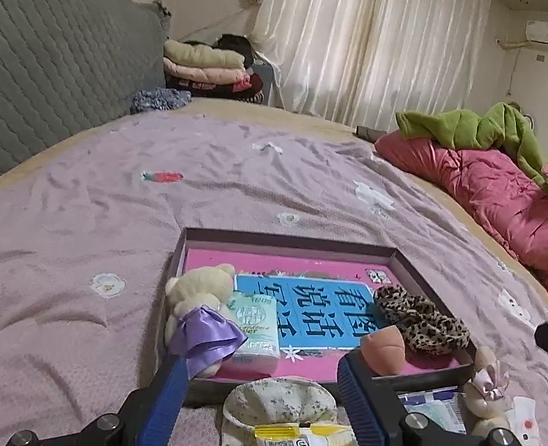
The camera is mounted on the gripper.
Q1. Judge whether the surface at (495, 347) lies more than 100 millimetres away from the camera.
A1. yes

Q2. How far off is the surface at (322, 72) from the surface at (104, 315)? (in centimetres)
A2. 280.9 centimetres

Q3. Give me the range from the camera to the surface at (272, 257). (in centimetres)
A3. 39.8 centimetres

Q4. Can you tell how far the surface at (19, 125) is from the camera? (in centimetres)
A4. 50.5 centimetres

